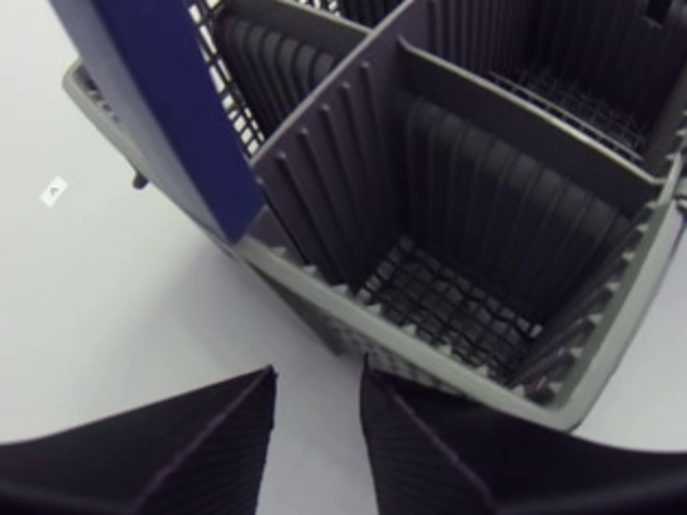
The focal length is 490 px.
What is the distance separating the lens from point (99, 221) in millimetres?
243

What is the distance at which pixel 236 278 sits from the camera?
217mm

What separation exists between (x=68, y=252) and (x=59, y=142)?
3.33 inches

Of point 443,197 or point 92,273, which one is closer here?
point 443,197

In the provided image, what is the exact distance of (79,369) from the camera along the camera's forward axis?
212 mm

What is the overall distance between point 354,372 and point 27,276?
0.629 ft

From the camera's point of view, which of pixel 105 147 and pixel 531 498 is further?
pixel 105 147

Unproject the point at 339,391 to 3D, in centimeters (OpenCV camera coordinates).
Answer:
(-0.1, 5.3, 19.2)

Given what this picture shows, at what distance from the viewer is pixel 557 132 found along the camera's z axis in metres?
0.113

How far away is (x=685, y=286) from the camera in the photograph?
183 mm

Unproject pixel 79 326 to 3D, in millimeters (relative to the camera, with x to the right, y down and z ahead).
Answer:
(-132, 34, 221)

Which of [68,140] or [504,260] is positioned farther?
[68,140]

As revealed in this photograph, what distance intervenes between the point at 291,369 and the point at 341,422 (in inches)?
1.18

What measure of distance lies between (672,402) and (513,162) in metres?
0.130

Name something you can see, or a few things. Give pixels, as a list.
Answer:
- cutlery basket (515, 197)

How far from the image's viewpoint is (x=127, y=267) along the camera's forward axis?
0.229 meters

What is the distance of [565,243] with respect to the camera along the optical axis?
130 mm

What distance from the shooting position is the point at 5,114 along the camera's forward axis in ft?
0.984
